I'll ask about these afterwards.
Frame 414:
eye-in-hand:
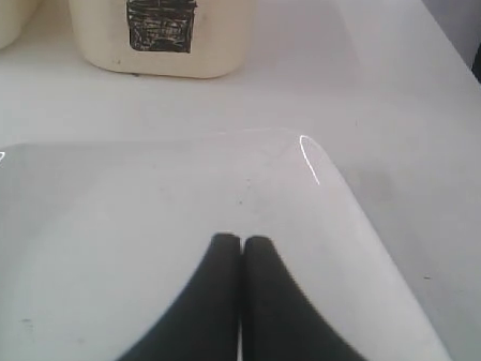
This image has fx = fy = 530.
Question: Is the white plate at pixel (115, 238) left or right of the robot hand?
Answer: left

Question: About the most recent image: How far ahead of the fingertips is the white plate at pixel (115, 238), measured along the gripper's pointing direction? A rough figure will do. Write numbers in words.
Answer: one hundred ninety-two millimetres

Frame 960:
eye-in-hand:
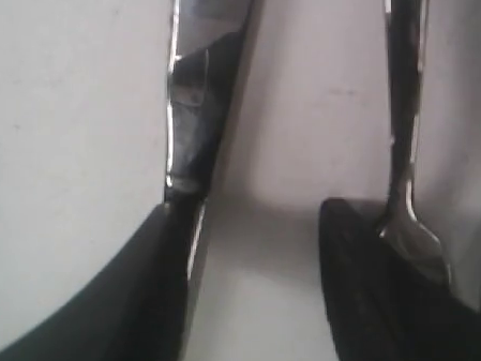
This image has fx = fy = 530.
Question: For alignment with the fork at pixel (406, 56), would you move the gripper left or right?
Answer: right

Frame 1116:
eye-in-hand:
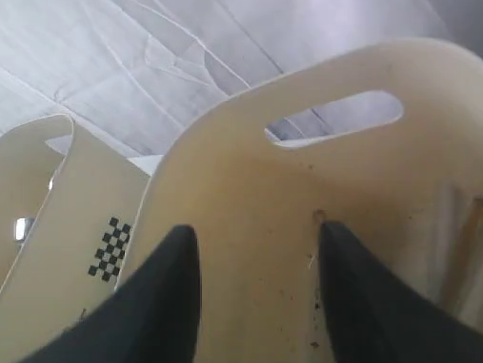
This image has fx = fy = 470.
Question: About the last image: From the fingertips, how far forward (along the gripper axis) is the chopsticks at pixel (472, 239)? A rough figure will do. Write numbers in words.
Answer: one hundred fifty millimetres

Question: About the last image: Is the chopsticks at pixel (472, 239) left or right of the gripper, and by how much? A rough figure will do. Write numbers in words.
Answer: one hundred forty-four millimetres right

